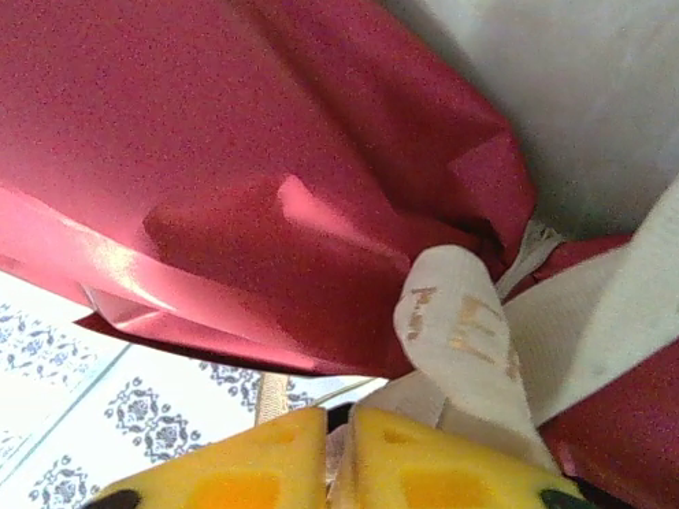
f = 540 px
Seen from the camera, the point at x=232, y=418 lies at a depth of 30.4 in.
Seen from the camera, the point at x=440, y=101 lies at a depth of 4.2 in.
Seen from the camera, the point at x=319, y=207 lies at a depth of 3.6 in.
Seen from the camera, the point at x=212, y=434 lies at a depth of 30.1 in.
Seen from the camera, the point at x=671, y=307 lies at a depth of 2.8 in.
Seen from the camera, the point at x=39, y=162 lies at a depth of 3.0 in.
